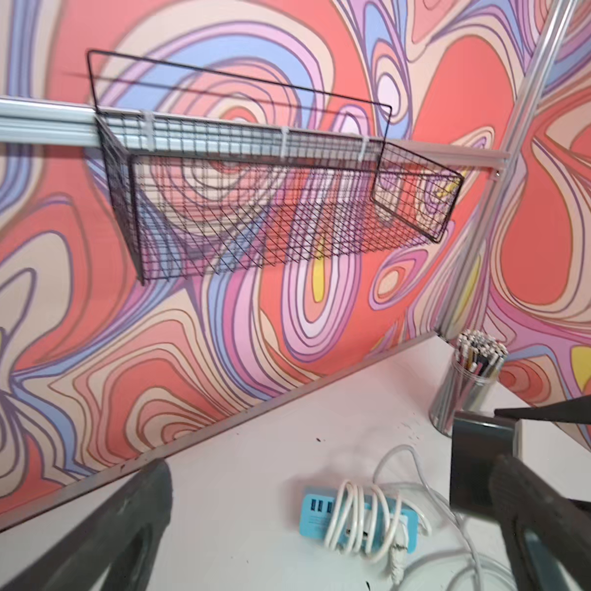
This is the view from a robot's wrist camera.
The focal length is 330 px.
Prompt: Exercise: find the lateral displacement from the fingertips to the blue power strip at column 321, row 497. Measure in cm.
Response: 1.4 cm left

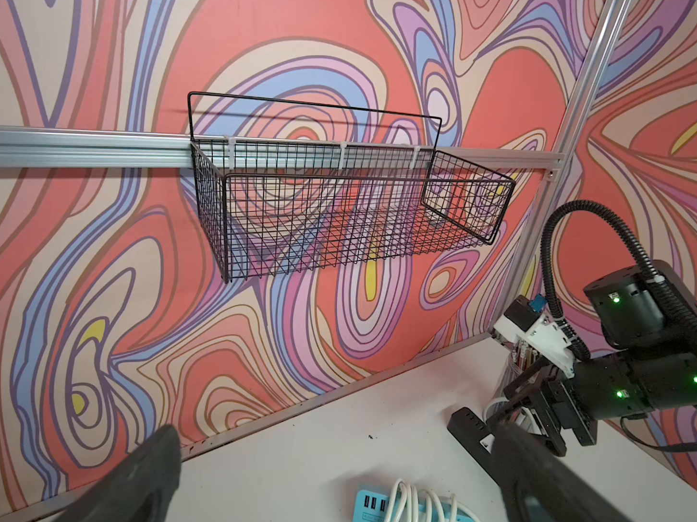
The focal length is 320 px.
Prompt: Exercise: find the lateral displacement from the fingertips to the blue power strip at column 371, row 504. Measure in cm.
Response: 4.7 cm right

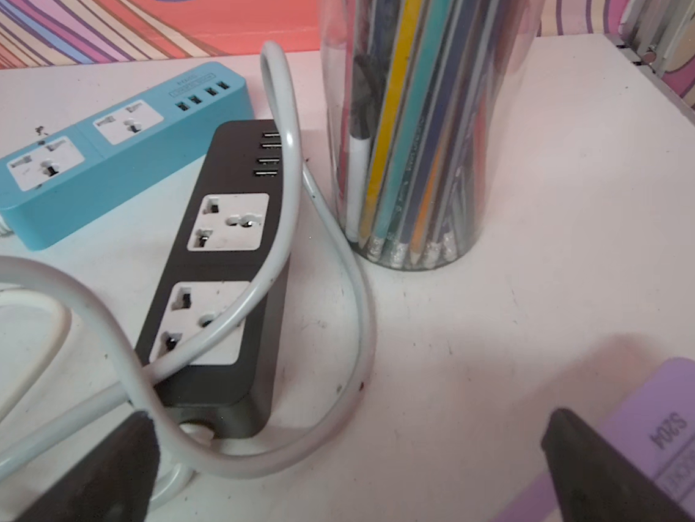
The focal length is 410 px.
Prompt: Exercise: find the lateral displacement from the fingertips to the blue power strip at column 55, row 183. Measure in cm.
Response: 16.3 cm left

